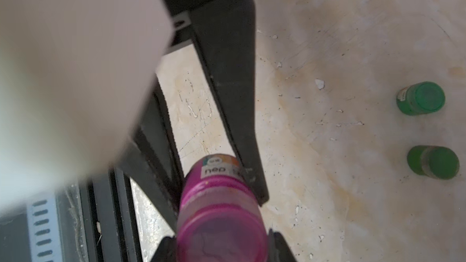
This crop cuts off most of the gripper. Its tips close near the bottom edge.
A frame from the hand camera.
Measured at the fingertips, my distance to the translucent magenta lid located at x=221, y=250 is 4 millimeters.
